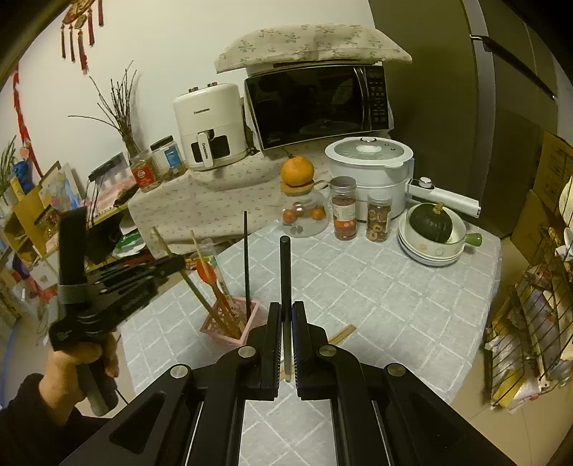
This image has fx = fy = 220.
1. Would tapping the white cooker from the left move it closer to the middle of the image?
No
2. Which side edge of the image is the white cooker close to, left or right?
Right
